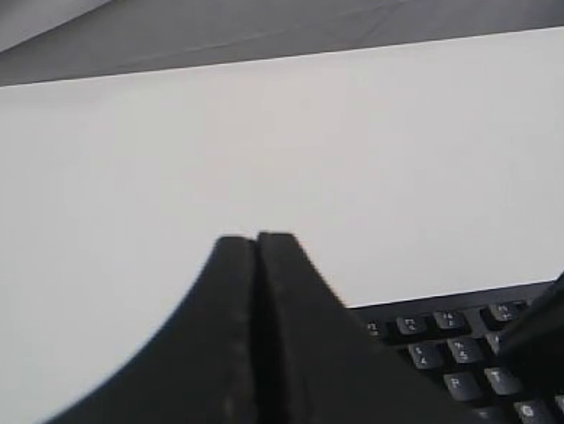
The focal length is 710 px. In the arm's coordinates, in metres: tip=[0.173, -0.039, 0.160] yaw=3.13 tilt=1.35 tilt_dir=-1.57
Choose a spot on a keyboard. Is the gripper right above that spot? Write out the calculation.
Keyboard: pixel (470, 353)
Going straight down, the gripper lands: below the image
Offset right in the image: about 0.093 m
Offset up in the image: about 0.133 m
Image right, in the arm's axes = (cos(yaw), sin(yaw)) = (cos(3.13), sin(3.13)) = (-1.000, 0.012)
Image up, in the arm's axes = (-sin(yaw), cos(yaw)) = (-0.012, -1.000)
Move = offset right * image right + offset up * image up = 0.093 * (-1.000, 0.012) + 0.133 * (-0.012, -1.000) = (-0.095, -0.132) m
New position = tip + move = (0.173, -0.039) + (-0.095, -0.132) = (0.078, -0.171) m
Distance to move = sqrt((-0.095)^2 + (-0.132)^2) = 0.163 m
Lined up (within 0.02 m)? 0.163 >= 0.02, so no
